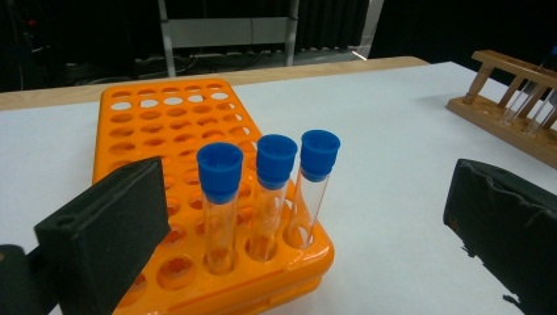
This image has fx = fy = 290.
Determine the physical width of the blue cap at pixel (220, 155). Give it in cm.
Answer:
Around 1.4 centimeters, I'd say.
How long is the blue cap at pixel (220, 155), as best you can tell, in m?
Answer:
Roughly 0.023 meters.
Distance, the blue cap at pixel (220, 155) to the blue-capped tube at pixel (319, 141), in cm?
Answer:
About 4.4 centimeters apart.
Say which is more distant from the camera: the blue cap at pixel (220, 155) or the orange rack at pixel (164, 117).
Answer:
the orange rack
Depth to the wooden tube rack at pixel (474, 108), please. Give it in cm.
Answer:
Approximately 40.2 centimeters.
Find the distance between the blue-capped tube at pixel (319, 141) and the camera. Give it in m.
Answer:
Approximately 0.124 meters.
